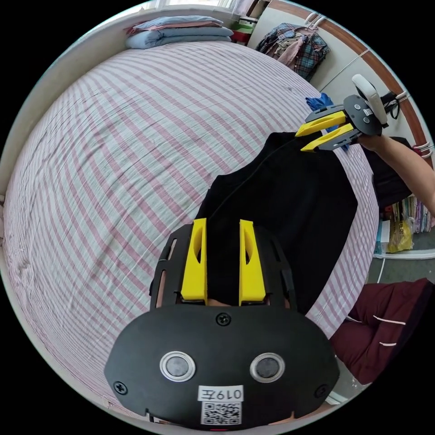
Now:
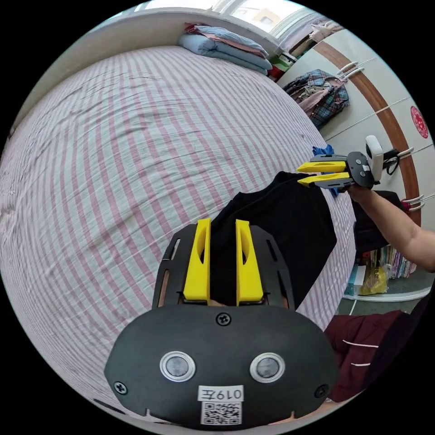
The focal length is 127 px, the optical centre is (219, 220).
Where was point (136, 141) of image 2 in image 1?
[97, 162]
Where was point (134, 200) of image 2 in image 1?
[110, 222]
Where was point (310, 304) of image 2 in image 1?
[336, 281]
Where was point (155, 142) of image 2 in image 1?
[114, 155]
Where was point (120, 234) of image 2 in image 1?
[110, 257]
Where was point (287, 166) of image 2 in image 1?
[279, 126]
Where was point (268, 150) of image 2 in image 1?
[249, 113]
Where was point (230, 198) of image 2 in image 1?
[207, 186]
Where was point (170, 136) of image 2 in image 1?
[126, 141]
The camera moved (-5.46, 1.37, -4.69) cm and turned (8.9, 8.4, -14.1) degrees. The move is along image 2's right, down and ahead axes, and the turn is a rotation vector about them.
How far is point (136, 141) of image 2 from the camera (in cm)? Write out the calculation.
In image 1: (97, 162)
Lens distortion: too large to triangulate
Depth ~ 18.5 cm
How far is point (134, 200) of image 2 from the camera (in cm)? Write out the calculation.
In image 1: (110, 222)
Lens distortion: too large to triangulate
Depth ~ 18.0 cm
